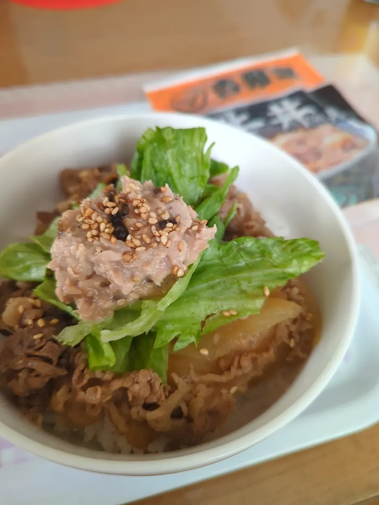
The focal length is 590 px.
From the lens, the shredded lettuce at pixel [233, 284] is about 221 mm away.
